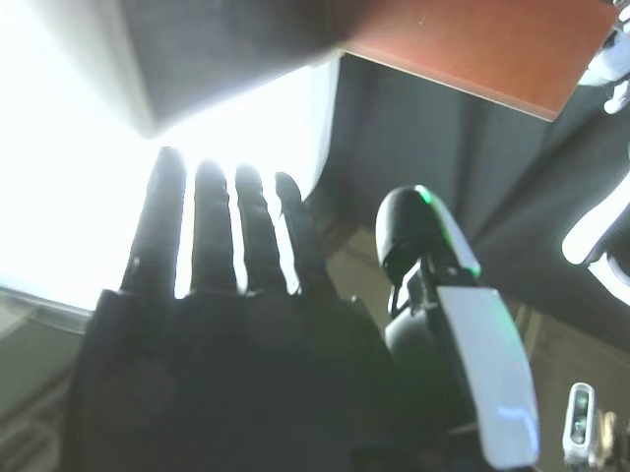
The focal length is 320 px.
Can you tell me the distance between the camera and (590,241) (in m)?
0.513
